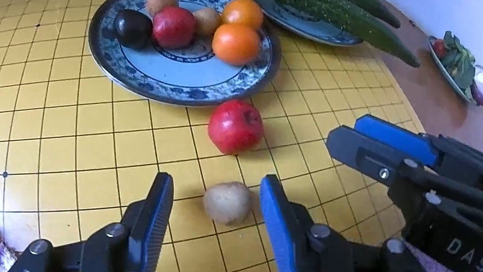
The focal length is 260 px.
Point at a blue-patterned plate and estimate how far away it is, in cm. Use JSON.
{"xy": [177, 77], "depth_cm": 17.4}
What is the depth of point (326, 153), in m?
0.172
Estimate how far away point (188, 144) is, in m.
0.153
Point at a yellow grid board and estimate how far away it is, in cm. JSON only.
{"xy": [46, 148], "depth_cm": 12.8}
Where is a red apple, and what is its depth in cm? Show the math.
Pixel: (236, 127)
Edge pixels: (210, 138), (259, 114)
Span in the image = √((259 − 210)² + (138 − 114)²) = 55 px
True span ≈ 3.0 cm
Distance = focal length × true span / span in the image = 260 × 3.0 / 55 = 14.2 cm
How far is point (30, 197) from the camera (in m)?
0.110
